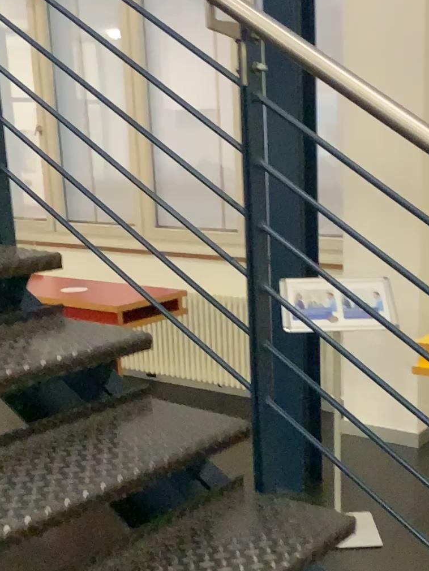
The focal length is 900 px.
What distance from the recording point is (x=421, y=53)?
4.61 meters

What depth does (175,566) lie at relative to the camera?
167cm

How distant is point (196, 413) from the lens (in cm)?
209

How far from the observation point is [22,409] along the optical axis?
6.66 ft

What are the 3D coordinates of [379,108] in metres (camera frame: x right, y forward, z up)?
(0.28, 1.55, 0.30)

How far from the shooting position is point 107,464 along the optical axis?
1.78 meters

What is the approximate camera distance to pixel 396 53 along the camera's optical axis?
4548 millimetres

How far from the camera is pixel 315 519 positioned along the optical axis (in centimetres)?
198

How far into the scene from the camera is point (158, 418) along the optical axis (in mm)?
2041

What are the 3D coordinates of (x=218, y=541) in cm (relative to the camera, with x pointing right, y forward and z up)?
(1, 178, -51)

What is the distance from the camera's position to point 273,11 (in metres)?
3.81
